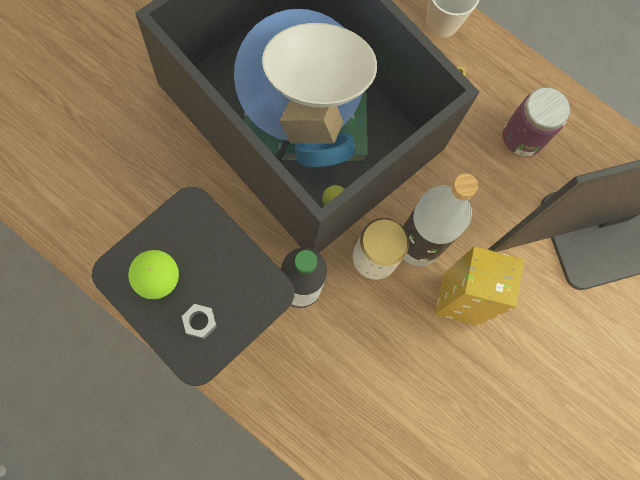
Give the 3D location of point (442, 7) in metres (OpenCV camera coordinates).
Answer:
(0.219, -0.416, 1.314)

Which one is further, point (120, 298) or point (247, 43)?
point (247, 43)

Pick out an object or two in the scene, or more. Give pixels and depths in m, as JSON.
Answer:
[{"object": "nut", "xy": [193, 312], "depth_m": 0.933}]

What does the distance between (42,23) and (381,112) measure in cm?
60.3

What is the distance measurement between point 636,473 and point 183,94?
91.5 cm

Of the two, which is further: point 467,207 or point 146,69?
point 146,69

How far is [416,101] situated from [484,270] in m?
0.328

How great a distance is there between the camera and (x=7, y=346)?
5.960 feet

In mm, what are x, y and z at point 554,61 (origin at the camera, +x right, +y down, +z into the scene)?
(677, -515, 2117)

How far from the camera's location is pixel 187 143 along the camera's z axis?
1224 mm

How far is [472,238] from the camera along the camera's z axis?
121.5 cm

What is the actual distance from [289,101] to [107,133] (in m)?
0.321

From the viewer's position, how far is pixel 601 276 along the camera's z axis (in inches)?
47.34

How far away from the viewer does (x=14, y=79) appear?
123.2 centimetres

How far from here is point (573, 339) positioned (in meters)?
1.183

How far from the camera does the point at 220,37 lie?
4.070 feet

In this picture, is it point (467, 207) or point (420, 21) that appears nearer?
point (467, 207)

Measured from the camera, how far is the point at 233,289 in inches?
37.96
